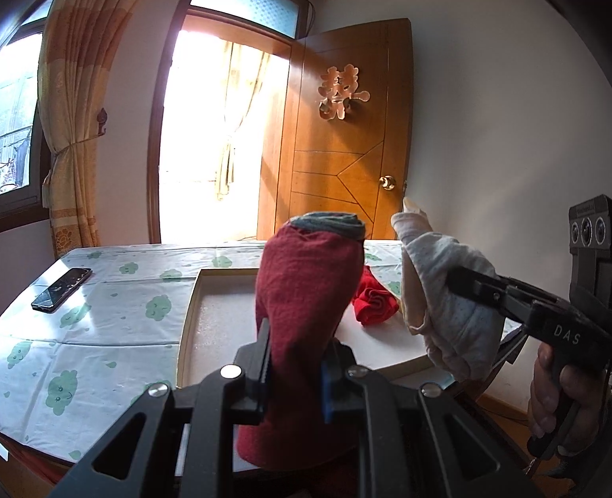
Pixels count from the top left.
[request] the depth at point (412, 340)?
1: 464 millimetres 2: 320 millimetres 3: 220 millimetres 4: 673 millimetres
[reply] 2
[request] How far from the camera would you say point (450, 102) is?
1: 797 millimetres 2: 438 millimetres
[reply] 1
[request] Say whether point (393, 270) is located less than 400 millimetres from the camera that shot this.
1: Yes 2: No
[reply] 2
[request] Along the viewing direction, how far away is point (222, 399)?
1: 178 millimetres 2: 60 millimetres 3: 308 millimetres 4: 103 millimetres
[reply] 2
[request] How distant is point (444, 180) from point (450, 102)?
1: 375 millimetres 2: 107 millimetres 3: 57 millimetres 4: 201 millimetres
[reply] 1
[request] Which is closer to where the photo was taken from, point (161, 268) or point (273, 250)?
1: point (273, 250) 2: point (161, 268)
[reply] 1
[request] 2000 millimetres — is point (444, 180) closer than that to the camera?
1: Yes 2: No
[reply] 1
